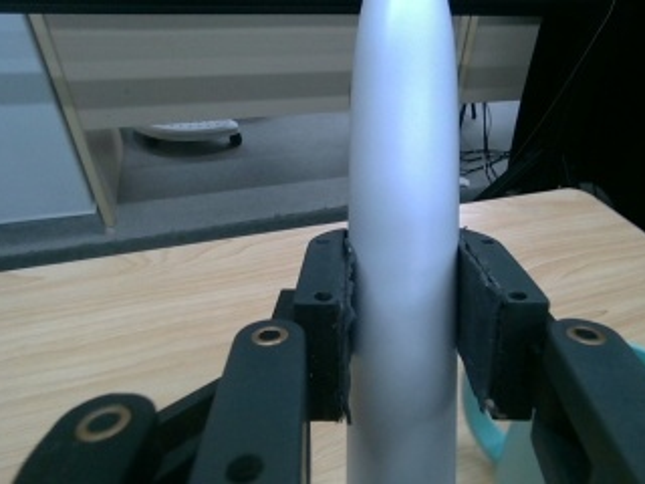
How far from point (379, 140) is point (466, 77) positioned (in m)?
1.46

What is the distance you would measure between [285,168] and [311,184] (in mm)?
156

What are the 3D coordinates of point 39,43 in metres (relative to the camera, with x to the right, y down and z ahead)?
(-0.664, -0.468, 1.075)

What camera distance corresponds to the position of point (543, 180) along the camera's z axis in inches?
52.11

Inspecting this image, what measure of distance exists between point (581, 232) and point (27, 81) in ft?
4.10

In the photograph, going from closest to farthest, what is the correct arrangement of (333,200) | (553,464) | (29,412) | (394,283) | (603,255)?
1. (553,464)
2. (394,283)
3. (29,412)
4. (603,255)
5. (333,200)

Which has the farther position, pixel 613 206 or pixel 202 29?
pixel 613 206

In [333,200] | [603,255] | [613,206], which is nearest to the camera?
[603,255]

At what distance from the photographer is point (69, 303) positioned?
35.5cm

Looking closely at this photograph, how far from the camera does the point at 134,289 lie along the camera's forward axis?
369mm

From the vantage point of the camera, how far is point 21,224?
1328 mm

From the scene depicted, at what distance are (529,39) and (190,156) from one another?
1282 mm

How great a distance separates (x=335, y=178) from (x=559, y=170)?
2.521ft

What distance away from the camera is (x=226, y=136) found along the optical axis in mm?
1783

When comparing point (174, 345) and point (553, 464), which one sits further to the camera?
point (174, 345)

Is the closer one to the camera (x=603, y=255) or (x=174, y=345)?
(x=174, y=345)

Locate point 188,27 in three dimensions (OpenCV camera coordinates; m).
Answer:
(-0.340, -0.547, 1.138)

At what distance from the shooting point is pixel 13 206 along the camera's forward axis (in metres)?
1.27

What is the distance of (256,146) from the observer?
1838mm

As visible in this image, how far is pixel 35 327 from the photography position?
0.34m

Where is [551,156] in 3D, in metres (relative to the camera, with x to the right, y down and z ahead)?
(0.689, -0.259, 1.267)

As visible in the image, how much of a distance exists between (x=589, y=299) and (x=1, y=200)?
1433mm

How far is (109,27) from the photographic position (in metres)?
1.10
